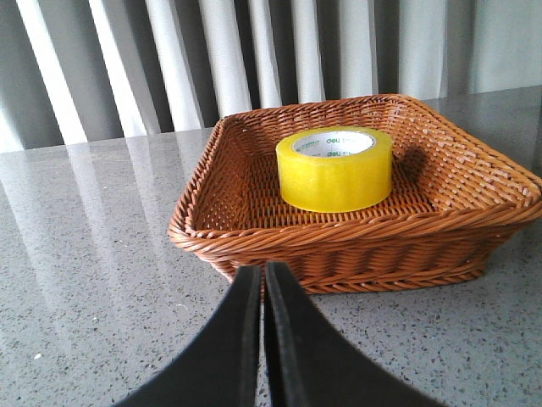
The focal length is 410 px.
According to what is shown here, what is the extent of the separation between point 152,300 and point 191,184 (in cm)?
9.5

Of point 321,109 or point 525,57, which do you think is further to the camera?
point 525,57

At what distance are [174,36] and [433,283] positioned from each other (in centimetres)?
60.3

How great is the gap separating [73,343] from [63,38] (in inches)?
23.52

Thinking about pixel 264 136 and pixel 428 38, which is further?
pixel 428 38

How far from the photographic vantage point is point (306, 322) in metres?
0.08

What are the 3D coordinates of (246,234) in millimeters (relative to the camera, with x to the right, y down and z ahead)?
(-15, 31, 258)

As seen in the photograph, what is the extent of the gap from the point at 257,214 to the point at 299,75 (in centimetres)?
42.6

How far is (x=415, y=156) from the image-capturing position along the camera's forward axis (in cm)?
44.0

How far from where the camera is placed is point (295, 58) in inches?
29.52

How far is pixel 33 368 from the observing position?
26.8 cm

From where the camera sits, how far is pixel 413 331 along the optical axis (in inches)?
10.12

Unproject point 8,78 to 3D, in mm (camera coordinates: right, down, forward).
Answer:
(-473, -191, 751)

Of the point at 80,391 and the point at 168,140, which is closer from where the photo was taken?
the point at 80,391

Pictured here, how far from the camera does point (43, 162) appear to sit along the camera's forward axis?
2.289 feet

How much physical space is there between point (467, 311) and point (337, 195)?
0.15m

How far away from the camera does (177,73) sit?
0.74 metres

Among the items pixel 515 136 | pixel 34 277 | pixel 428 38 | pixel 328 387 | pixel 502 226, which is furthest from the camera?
pixel 428 38

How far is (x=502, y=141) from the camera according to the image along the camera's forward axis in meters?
0.53

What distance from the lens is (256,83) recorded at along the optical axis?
76.9cm

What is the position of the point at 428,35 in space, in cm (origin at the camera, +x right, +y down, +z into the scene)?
(27.1, -25.7, 72.0)

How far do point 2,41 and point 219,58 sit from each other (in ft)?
1.25

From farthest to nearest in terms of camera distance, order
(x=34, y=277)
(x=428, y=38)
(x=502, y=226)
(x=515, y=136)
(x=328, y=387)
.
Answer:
(x=428, y=38) → (x=515, y=136) → (x=34, y=277) → (x=502, y=226) → (x=328, y=387)
